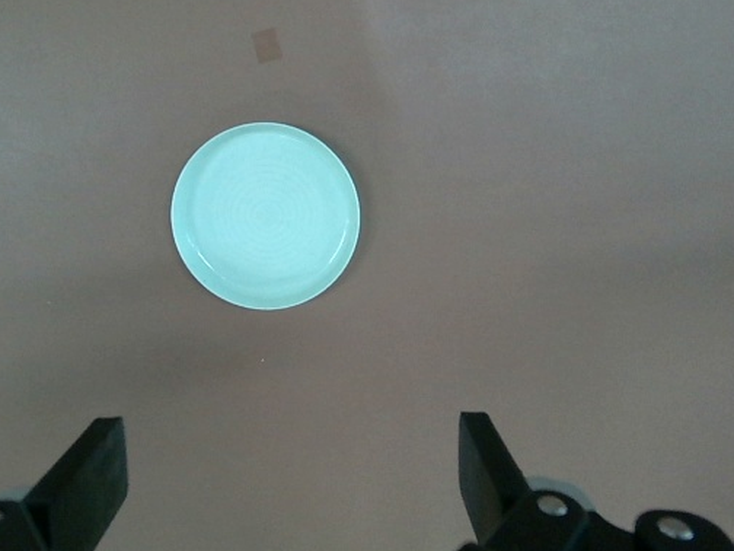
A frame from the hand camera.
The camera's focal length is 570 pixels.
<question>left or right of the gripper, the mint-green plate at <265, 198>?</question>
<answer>left</answer>
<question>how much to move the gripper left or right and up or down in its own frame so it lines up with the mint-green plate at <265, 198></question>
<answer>6 centimetres left, 4 centimetres up</answer>
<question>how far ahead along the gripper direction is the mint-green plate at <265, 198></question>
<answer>about 40 centimetres</answer>
